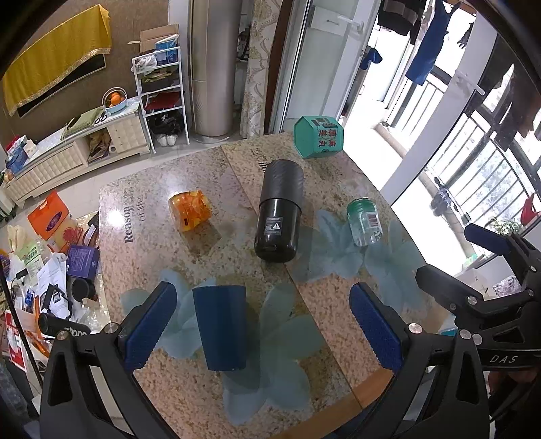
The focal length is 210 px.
The Euclidean distance from the black cylinder @ column 277, row 233 to the teal box @ column 318, row 136 measures 25.9 cm.
Edge to edge, the black cylinder @ column 277, row 233 spans 6.7 cm.
Looking at the dark blue cup @ column 220, row 305 and the teal box @ column 318, row 136, the one further back is the teal box.
